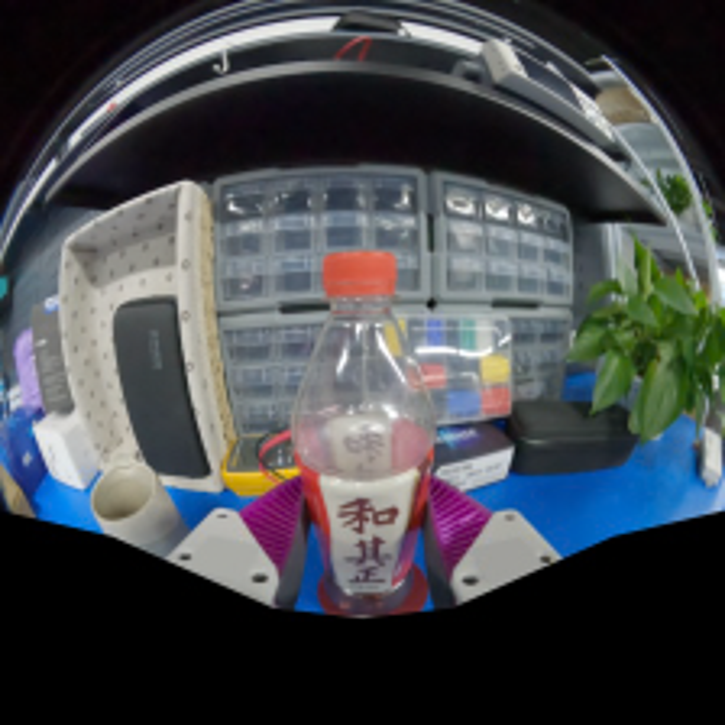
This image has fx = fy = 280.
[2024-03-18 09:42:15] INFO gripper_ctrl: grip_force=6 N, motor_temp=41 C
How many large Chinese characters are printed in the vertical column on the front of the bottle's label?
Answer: There are three large Chinese characters in the column.
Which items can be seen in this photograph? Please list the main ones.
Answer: The photograph shows a bottle, drawer cabinets, a fabric basket, a dark case, a cup-like container and a leafy plant.
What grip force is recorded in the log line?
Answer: 6 N
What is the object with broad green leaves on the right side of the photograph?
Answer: A leafy green plant.
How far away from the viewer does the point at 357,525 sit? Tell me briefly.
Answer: Close to 9.7cm.
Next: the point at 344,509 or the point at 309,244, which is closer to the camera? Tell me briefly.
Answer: The point at 344,509 is closest.
